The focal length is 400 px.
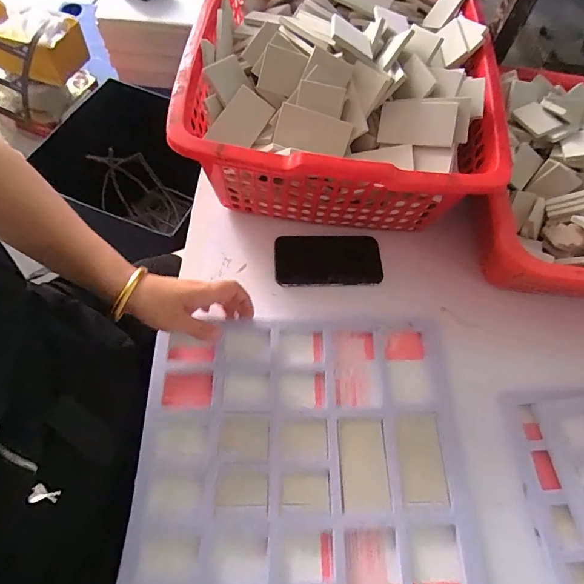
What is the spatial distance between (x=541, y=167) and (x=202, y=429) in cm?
53.1

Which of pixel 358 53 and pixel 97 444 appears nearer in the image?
pixel 97 444

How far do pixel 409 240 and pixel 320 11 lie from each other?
0.35 m

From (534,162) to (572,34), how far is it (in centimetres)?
40.3

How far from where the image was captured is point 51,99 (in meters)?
1.11

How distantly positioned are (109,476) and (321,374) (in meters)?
0.24

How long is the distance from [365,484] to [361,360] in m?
0.13

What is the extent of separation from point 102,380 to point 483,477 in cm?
42.9

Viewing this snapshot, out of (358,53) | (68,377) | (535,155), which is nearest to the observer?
(68,377)

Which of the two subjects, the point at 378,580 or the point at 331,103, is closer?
the point at 378,580

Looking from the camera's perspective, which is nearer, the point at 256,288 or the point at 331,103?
the point at 331,103

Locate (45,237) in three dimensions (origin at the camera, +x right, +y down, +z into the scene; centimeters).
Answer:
(-22.9, -5.3, 37.9)

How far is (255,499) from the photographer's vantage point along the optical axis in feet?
1.44

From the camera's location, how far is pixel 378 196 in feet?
1.57

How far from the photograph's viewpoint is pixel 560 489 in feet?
1.52

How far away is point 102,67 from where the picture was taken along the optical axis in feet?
4.54

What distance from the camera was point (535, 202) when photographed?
0.49 metres

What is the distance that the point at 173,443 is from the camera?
45.0 centimetres

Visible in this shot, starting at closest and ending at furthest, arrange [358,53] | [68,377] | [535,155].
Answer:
[68,377]
[358,53]
[535,155]

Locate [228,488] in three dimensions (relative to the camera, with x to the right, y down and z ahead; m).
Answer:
(-0.064, 0.198, 0.441)

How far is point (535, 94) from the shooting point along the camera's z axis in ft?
1.67

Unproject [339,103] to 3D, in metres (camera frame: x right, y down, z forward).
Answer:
(0.060, -0.236, 0.470)

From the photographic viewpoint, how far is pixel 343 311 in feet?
1.75
